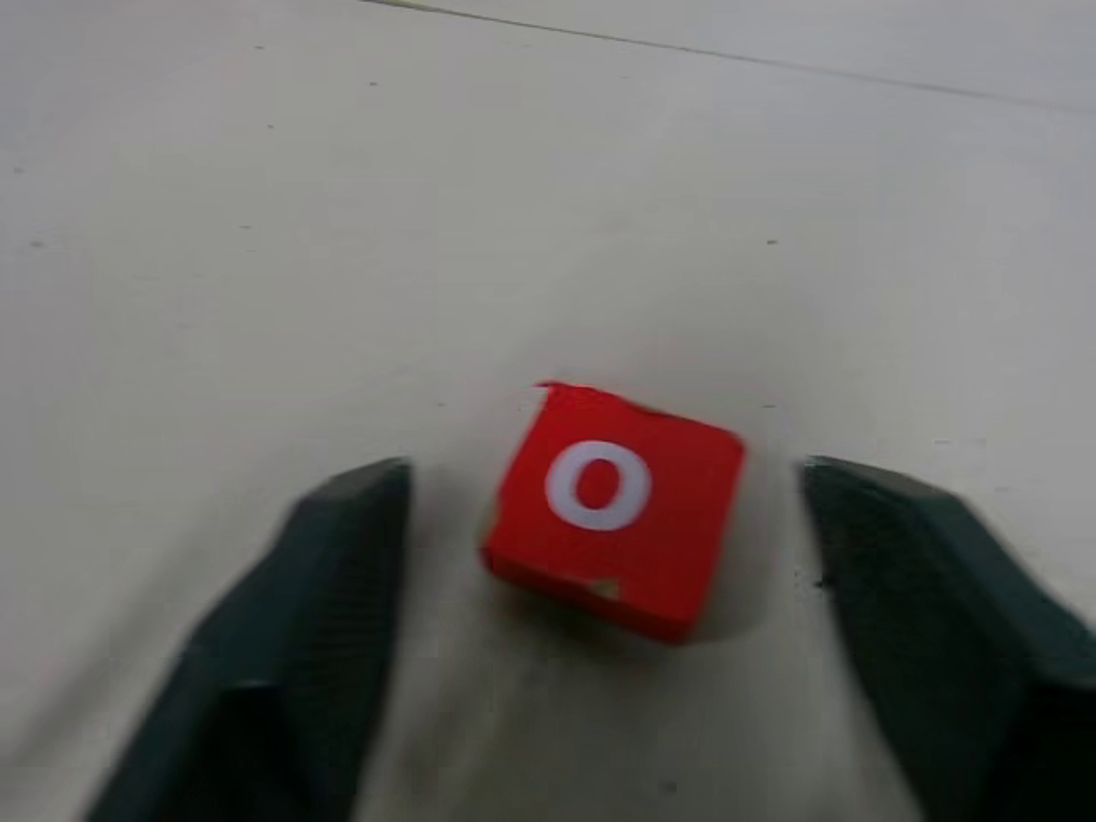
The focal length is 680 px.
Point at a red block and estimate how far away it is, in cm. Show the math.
Pixel: (619, 488)
Endpoints: (506, 475), (720, 543)
Size in pixels = √((720 - 506)² + (543 - 475)²) = 225 px
True size ≈ 2.8 cm
Depth = focal length × true size / size in pixels = 680 × 2.8 / 225 = 8.5 cm
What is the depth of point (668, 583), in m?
0.081
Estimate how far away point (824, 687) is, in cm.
8.3
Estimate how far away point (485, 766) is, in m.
0.079
